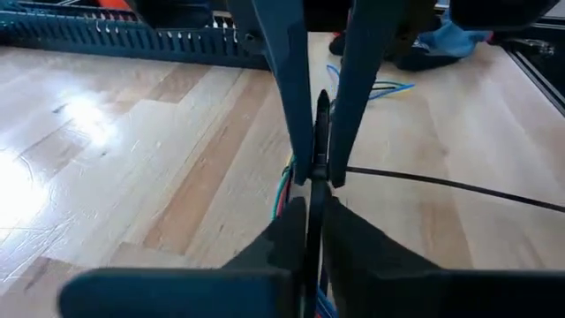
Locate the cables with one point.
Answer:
[284,191]

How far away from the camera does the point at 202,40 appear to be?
1.178ft

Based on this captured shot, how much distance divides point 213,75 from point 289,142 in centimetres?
15.9

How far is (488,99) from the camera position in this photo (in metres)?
0.329

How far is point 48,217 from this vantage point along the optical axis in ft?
0.646

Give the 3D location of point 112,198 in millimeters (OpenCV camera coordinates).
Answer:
(-128, 27, 211)

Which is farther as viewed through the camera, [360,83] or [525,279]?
[360,83]

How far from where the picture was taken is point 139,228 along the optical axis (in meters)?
0.193

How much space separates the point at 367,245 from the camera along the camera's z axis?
2.69 inches

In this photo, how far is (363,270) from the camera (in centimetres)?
6.5

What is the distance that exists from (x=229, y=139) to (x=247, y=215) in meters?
0.089

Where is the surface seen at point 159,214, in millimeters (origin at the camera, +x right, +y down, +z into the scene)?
(-89, 37, 201)

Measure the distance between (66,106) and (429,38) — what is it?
0.468m

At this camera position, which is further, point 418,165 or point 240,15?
point 418,165

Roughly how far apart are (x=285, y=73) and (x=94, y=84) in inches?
13.15

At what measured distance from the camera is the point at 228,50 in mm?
360

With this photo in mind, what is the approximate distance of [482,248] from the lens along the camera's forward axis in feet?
0.613

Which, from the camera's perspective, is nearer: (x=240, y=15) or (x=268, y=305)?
(x=268, y=305)
